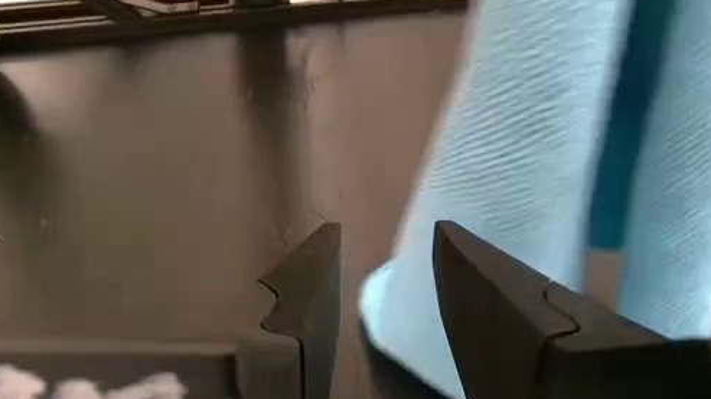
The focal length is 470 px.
Q1. What is the two-direction offset between the gripper axis and the towel located at (586, 115)?
A1. The move is 0.075 meters right and 0.013 meters up.

Q2. Would the hand remain short of the towel located at (586, 115) following a 0.1 meters forward move along its axis? True or false?
A2. False.

